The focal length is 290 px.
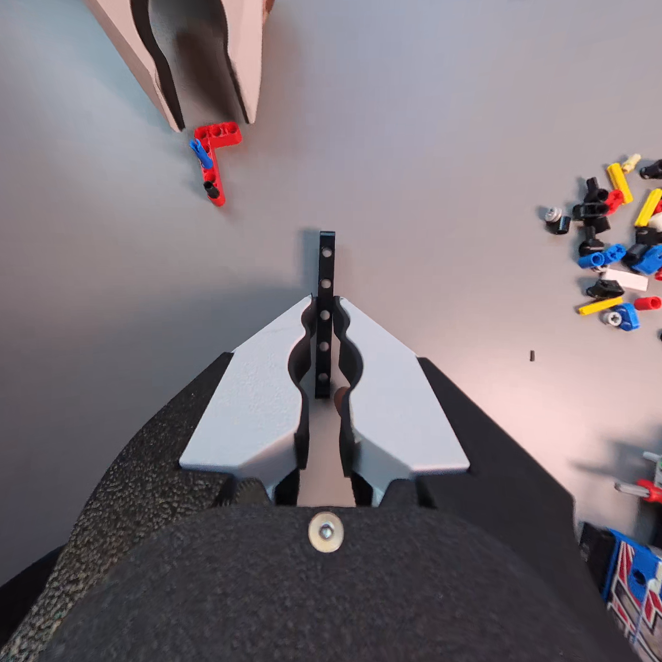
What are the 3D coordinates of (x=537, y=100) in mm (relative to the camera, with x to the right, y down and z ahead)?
(119, -132, 168)

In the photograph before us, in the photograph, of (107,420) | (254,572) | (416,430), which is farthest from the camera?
(107,420)

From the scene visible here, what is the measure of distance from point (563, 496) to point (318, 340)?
0.521ft

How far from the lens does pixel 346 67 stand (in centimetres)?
16.3

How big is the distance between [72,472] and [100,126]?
7.31 inches

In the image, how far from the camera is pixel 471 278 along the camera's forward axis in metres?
0.166

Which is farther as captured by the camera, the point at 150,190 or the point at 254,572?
the point at 150,190

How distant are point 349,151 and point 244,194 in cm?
6.3

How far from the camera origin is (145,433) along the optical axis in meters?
0.070

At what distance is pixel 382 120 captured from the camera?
164 mm

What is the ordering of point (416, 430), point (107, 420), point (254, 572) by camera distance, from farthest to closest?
point (107, 420)
point (416, 430)
point (254, 572)

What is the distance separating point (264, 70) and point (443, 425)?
7.91 inches

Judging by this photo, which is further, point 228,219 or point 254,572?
point 228,219

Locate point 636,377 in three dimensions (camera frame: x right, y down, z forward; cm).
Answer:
(17.3, 2.6, 16.9)

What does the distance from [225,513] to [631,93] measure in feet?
0.929

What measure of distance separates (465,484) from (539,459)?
14.3cm

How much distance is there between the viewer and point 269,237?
0.528ft

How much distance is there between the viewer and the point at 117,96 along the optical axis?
0.516ft

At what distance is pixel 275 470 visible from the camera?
0.070 meters

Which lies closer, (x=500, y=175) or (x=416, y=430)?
(x=416, y=430)

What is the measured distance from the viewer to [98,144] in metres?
0.157

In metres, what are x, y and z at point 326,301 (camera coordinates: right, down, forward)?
(-0.002, -0.015, 0.150)

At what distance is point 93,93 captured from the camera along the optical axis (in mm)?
157
